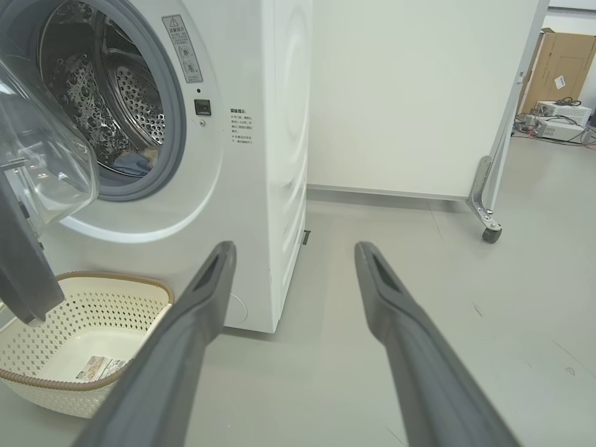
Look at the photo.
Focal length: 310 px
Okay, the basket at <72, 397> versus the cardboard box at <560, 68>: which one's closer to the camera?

basket

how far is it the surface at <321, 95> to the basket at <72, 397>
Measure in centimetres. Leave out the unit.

92.2

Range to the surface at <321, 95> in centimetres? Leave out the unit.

94.5

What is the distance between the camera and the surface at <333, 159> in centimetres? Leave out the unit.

105.5

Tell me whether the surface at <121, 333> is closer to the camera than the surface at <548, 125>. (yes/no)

yes

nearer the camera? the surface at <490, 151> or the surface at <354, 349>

surface at <354, 349>

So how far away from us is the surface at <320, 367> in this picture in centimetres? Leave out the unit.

57.8

